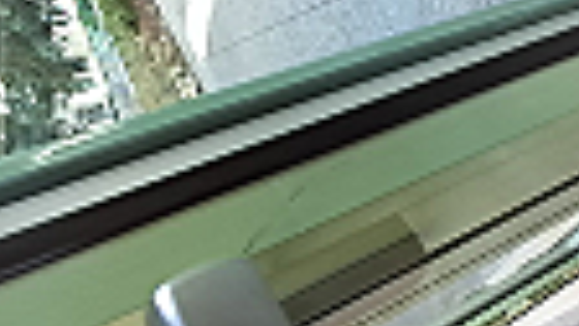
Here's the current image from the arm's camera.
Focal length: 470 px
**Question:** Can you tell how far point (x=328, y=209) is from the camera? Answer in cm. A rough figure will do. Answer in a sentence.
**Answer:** Point (x=328, y=209) is at a depth of 17 centimetres.

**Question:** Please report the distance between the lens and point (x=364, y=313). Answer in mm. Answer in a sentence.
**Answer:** In camera coordinates, point (x=364, y=313) has a depth of 210 millimetres.

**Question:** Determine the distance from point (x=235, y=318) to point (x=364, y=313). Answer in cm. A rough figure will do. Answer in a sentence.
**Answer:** Point (x=235, y=318) and point (x=364, y=313) are 11 centimetres apart.

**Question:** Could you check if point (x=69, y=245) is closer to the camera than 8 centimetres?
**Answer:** No.

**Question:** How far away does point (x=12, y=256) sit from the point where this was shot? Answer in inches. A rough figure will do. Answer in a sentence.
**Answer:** Relative to the camera, point (x=12, y=256) sits at a depth of 6 inches.

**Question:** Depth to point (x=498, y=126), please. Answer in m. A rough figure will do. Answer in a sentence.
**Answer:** Seen from the camera, point (x=498, y=126) lies at a depth of 0.17 metres.

